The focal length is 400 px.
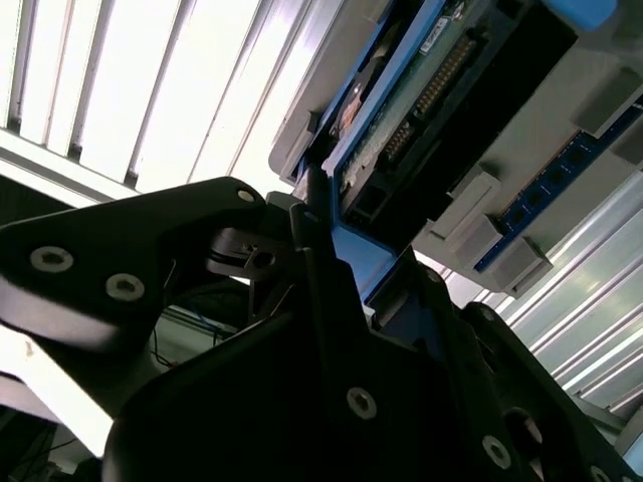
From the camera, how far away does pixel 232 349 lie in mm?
72

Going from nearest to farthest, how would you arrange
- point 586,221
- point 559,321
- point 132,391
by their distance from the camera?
point 132,391 < point 586,221 < point 559,321

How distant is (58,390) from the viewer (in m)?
0.065

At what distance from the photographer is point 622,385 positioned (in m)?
0.363

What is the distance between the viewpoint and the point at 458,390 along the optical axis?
0.256 feet

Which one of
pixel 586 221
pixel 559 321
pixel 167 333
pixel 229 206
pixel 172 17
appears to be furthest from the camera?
pixel 167 333

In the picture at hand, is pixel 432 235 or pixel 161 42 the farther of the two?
pixel 432 235

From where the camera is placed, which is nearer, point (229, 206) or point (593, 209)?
point (229, 206)

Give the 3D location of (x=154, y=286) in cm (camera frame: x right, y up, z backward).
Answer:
(-3.0, -0.9, -7.1)

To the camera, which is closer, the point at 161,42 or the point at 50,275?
the point at 50,275

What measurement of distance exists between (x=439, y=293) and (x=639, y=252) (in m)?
0.266

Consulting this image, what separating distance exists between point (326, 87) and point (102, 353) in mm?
204

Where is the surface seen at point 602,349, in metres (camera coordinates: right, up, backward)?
(0.244, -0.097, -0.341)

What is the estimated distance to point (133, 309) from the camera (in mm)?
66

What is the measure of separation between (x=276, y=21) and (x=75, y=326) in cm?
21.0

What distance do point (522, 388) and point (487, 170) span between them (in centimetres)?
18.2

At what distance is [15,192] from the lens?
0.291m

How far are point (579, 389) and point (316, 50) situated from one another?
1.235 ft

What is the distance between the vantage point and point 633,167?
25.0 centimetres

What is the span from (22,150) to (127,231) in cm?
25.6

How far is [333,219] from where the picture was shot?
4.84 inches

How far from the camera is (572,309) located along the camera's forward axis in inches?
12.55

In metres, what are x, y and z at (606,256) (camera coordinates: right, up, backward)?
(0.212, -0.013, -0.291)
